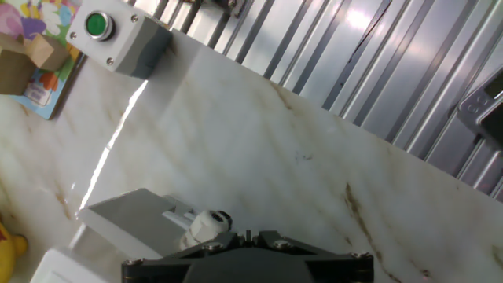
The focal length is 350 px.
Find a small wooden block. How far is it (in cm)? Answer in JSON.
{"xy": [48, 53], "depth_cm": 42.7}
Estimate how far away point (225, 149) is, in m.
0.43
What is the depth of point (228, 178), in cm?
43.6
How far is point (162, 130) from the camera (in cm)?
44.9
